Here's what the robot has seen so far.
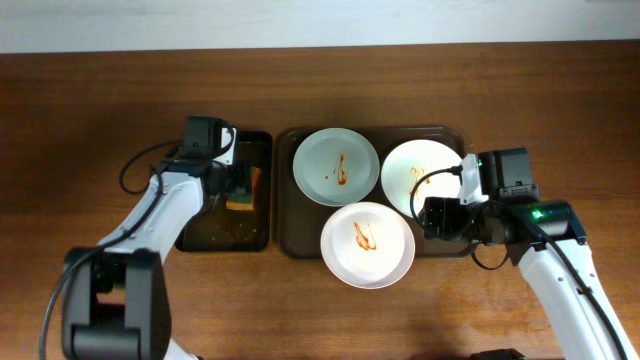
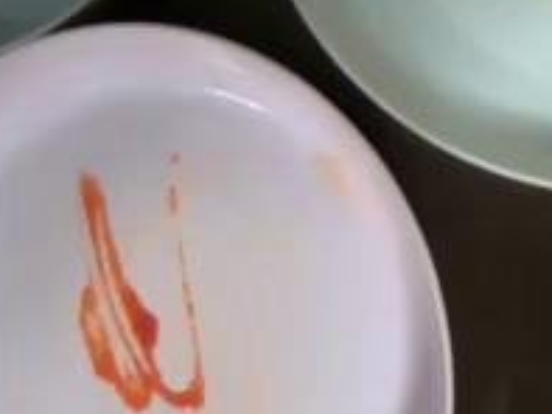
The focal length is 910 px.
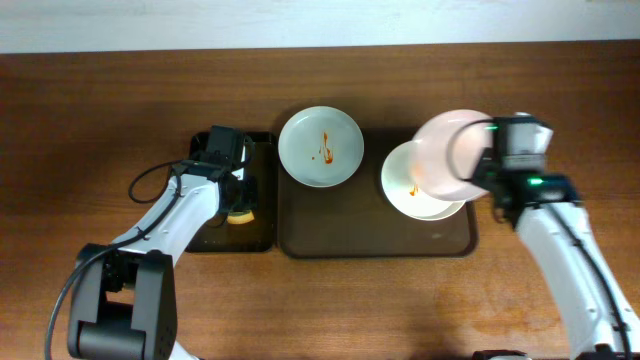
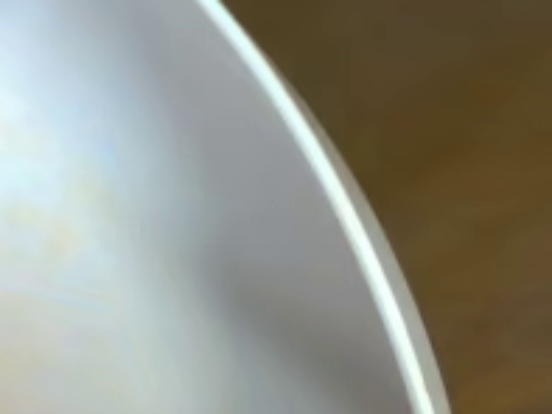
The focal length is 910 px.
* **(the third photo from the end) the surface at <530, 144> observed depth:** 22cm
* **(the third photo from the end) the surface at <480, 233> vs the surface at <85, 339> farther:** the surface at <85, 339>
